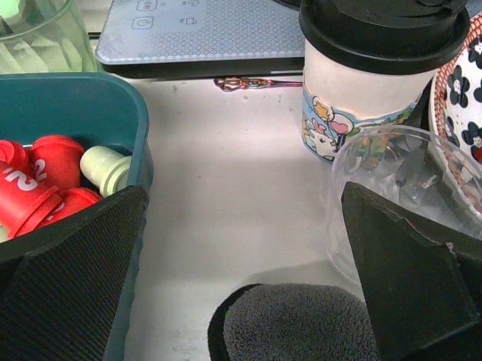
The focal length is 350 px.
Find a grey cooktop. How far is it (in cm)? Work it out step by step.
Position in the image: (185, 7)
Opposite edges: (111, 6), (282, 6)
Size in the image = 282 - 111 = 171 px
Physical size ≈ 15.0 cm
Distance from the camera = focal length * physical size / size in the image = 350 * 15.0 / 171 = 30.7 cm
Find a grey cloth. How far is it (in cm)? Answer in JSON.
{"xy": [279, 324], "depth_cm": 16.5}
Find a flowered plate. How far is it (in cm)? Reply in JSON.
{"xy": [477, 105], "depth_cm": 23.4}
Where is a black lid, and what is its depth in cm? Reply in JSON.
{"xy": [384, 13], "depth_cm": 16.5}
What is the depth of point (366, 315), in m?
0.15
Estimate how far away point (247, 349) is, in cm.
16.0
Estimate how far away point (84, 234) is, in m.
0.10
